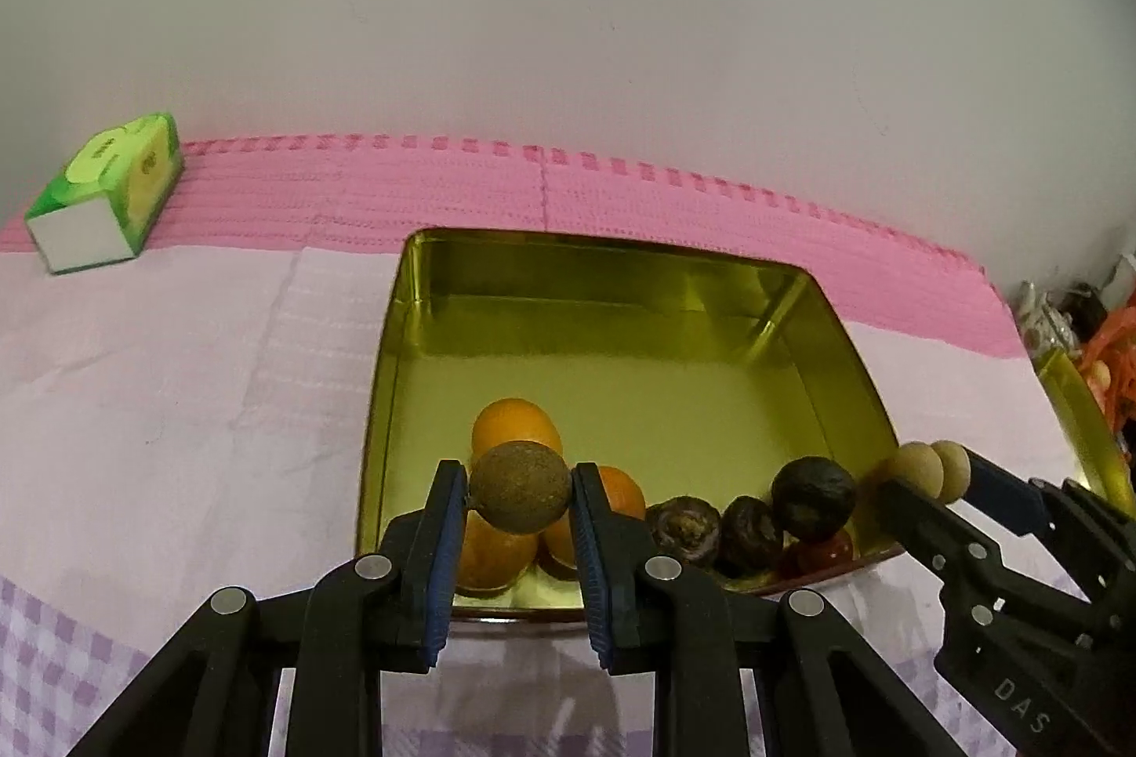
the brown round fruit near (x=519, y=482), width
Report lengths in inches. Maybe 0.9in.
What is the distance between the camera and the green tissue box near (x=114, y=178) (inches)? Somewhere near 9.1in.
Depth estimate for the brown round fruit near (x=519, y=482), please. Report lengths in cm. About 10.8cm.
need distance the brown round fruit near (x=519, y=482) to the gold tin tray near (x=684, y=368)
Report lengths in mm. Just about 175mm.
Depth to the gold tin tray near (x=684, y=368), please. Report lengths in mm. 254mm from the camera.
